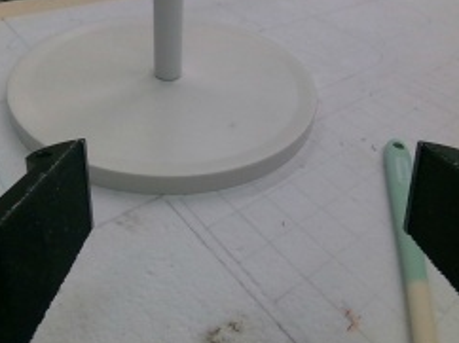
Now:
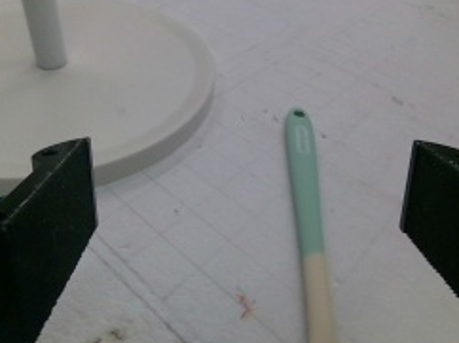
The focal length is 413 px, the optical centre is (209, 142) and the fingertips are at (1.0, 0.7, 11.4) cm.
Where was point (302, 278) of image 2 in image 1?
[406, 302]
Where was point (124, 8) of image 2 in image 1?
[228, 29]
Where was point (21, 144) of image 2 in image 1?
[146, 147]
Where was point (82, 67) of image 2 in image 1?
[194, 81]
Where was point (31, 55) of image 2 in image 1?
[150, 66]
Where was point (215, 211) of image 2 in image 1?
[319, 228]
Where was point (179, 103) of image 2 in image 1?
[284, 123]
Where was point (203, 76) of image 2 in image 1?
[306, 100]
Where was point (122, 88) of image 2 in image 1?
[231, 104]
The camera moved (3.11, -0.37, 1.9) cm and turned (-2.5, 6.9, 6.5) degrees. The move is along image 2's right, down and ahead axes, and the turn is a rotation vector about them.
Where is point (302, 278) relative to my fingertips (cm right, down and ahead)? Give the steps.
In image 1: (406, 302)
Lens distortion: small
Without the rotation = (406, 302) rotated by (2.5, -6.9, -6.5) degrees = (360, 255)
Parallax in x = 360 - 302 = 58 px
Pixels from centre = 360 - 209 = 151 px
Depth = (focal length · move right - pixels from centre · move ahead) / parallax = (413 · 3.11 - 151 · 1.9) / 58 = (1284.43 - 286.9) / 58 = 997.53 / 58 = 17.2 cm
Right of the camera = (x - centre x) · depth / focal length = (302 - 209) · 17.2 / 413 = 3.9 cm
Down from the camera = (y - centre y) · depth / focal length = (278 - 142) · 17.2 / 413 = 5.7 cm
From the fingertips = (right, down, depth) - fingertips = (3.9, 5.7, 17.2) - (1.0, 0.7, 11.4) = (2.9, 5.0, 5.8) cm
Between the fingers? no
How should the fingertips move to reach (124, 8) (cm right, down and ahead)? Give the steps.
In image 1: (228, 29)
Lens distortion: small
Without the rotation = (228, 29) rotated by (2.5, -6.9, -6.5) degrees = (164, 10)
Parallax in x = 164 - 124 = 40 px
Pixels from centre = 164 - 209 = -45 px
Depth = (focal length · move right - pixels from centre · move ahead) / parallax = (413 · 3.11 - (-45) · 1.9) / 40 = (1284.43 - (-85.5)) / 40 = 1369.93 / 40 = 34.2 cm
Right of the camera = (x - centre x) · depth / focal length = (124 - 209) · 34.2 / 413 = -7.0 cm
Down from the camera = (y - centre y) · depth / focal length = (8 - 142) · 34.2 / 413 = -11.1 cm
From the fingertips = (right, down, depth) - fingertips = (-7.0, -11.1, 34.2) - (1.0, 0.7, 11.4) = (-8.0, -11.8, 22.8) cm
Between the fingers? no
